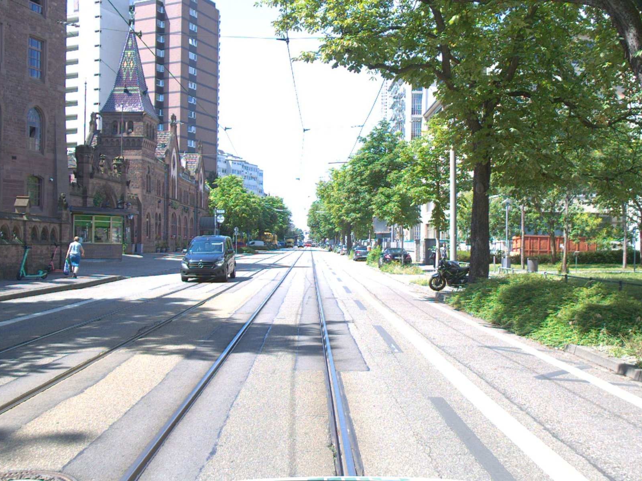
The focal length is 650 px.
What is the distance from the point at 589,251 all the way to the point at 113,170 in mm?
39790

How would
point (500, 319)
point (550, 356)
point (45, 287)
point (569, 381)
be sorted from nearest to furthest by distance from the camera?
point (569, 381) → point (550, 356) → point (500, 319) → point (45, 287)

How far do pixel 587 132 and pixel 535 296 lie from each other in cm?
674

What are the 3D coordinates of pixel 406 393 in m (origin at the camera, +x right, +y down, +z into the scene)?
(0.89, 1.52, 6.74)

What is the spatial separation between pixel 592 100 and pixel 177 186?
57881 millimetres

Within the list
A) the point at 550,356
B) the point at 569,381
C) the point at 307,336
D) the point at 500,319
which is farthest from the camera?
the point at 500,319

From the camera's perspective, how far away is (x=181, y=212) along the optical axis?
74.4 metres

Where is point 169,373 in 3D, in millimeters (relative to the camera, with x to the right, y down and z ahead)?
(-1788, 1496, 7642)

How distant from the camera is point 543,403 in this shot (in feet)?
21.4

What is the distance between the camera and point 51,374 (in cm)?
750

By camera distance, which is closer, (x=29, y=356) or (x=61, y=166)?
(x=29, y=356)

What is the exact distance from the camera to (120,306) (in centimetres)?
1589

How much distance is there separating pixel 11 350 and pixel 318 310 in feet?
24.6

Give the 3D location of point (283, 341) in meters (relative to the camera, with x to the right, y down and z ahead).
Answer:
(-0.60, 1.53, 10.30)

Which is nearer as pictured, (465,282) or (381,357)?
(381,357)

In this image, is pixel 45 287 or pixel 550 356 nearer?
pixel 550 356

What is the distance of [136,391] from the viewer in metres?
6.70

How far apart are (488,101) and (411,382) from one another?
14.5m

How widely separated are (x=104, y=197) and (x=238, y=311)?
3755cm

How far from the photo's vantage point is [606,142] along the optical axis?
20855 mm

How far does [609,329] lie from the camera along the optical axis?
34.4ft

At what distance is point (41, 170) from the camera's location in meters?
37.3

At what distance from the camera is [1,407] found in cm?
606
